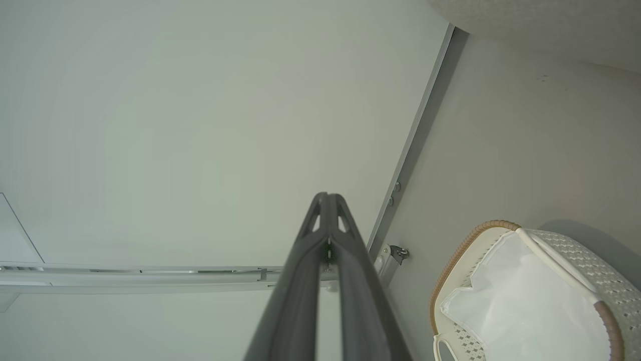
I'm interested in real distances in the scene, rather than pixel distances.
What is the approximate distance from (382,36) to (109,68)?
0.636 m

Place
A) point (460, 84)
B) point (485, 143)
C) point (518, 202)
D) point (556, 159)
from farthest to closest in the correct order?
point (460, 84), point (485, 143), point (518, 202), point (556, 159)

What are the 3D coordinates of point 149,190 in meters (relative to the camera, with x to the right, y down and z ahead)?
(-0.497, 0.032, 0.709)

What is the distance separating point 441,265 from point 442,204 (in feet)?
0.554

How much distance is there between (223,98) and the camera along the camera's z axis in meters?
0.617

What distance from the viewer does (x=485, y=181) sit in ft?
1.831

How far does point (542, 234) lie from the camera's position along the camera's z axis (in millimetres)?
327

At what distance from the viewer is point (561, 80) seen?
0.416 m

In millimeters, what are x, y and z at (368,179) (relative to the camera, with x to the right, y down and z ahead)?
(159, 1, 810)

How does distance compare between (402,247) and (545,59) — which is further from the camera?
(402,247)

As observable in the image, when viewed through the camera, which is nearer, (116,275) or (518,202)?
(518,202)

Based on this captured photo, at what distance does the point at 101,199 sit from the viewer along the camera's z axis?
699 millimetres

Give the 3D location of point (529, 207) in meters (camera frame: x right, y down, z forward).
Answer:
(0.397, 0.053, 0.458)

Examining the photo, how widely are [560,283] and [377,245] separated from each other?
68.4 cm

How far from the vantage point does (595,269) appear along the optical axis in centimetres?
28.6

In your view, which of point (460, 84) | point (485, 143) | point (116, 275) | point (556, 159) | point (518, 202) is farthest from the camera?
point (116, 275)

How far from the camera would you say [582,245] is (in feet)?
1.100

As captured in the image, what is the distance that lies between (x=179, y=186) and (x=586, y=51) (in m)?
0.849

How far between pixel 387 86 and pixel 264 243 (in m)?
0.661

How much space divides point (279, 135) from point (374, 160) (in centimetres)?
30.5

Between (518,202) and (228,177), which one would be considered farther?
(228,177)

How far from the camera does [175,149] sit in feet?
2.155

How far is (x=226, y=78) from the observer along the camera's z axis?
59.5cm
